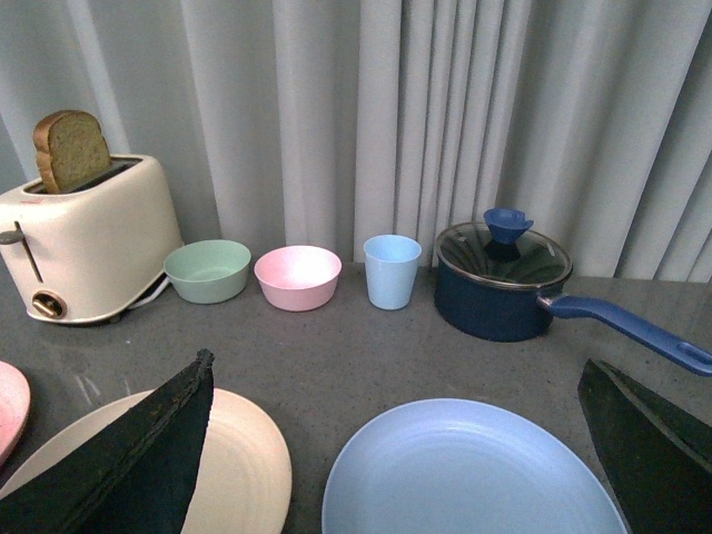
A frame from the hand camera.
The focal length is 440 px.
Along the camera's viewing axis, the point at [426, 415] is 416 millimeters out.
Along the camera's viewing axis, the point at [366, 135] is 594 millimeters out.
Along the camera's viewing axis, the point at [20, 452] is 399 millimeters out.
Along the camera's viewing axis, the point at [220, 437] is 397 millimeters out.
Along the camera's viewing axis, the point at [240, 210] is 684 millimeters out.
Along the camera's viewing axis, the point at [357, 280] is 653 millimeters out.
